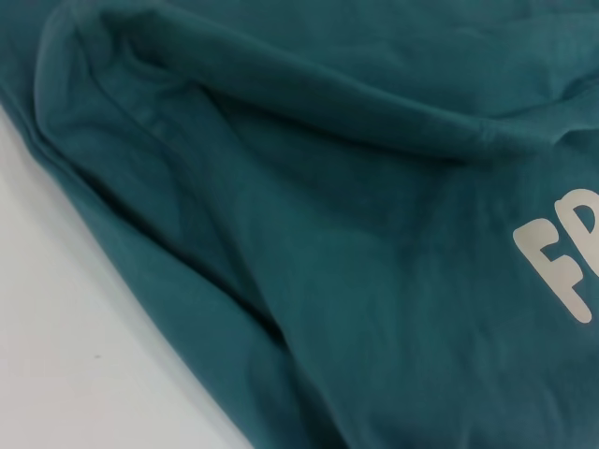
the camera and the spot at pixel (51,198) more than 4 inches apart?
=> yes
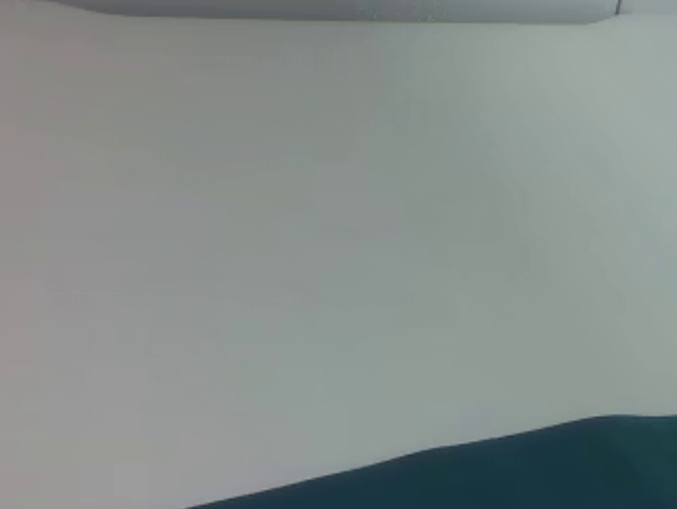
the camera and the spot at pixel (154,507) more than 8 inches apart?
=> yes
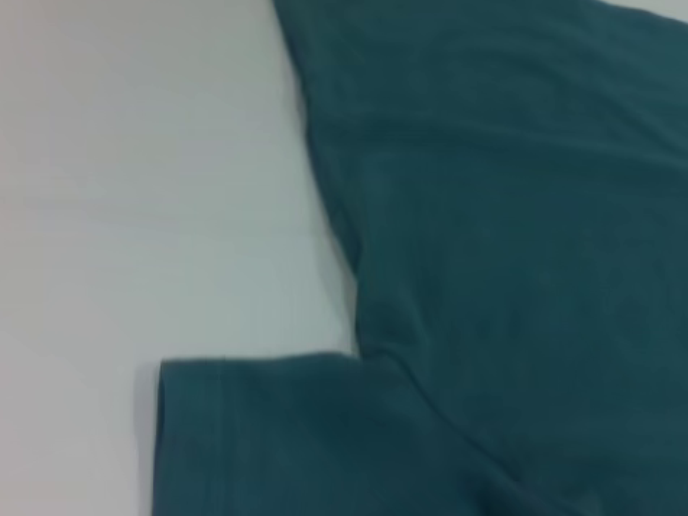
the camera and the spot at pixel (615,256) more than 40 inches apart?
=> no
